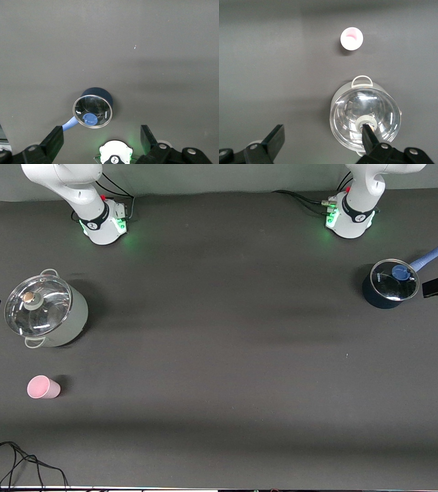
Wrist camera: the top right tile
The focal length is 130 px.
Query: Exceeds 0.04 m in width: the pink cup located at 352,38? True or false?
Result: True
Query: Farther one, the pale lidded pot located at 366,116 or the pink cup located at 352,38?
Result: The pink cup
